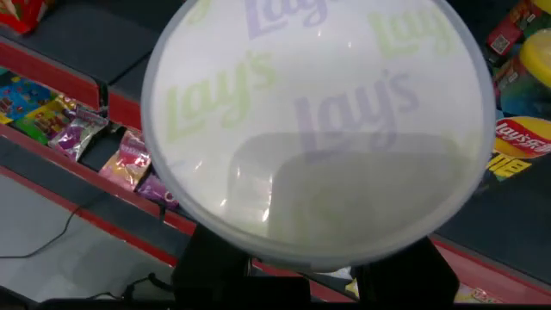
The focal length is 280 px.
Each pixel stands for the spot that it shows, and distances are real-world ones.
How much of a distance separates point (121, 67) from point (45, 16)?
0.178 metres

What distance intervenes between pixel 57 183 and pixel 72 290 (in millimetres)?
411

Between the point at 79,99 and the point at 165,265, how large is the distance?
2.925ft

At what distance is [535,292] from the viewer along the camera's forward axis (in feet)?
1.060

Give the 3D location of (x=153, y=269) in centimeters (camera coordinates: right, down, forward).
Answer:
(-47.7, 44.3, 111.8)

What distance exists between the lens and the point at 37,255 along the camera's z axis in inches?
43.33

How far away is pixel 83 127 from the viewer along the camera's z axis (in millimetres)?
815

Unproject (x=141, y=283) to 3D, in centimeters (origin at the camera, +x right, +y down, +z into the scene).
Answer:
(-49.7, 47.5, 106.0)

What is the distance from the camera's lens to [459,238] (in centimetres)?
33.4

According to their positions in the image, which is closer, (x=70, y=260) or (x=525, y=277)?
(x=525, y=277)

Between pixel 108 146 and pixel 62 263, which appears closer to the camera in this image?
pixel 108 146

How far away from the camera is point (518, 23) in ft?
0.942

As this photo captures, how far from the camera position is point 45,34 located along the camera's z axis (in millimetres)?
444

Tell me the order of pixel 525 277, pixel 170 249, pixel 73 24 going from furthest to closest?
pixel 170 249 > pixel 73 24 > pixel 525 277

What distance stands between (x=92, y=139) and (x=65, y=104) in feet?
0.541

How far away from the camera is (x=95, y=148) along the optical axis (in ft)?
2.671

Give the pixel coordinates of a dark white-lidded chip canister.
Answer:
(318, 129)

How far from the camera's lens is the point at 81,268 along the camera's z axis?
1.097 meters
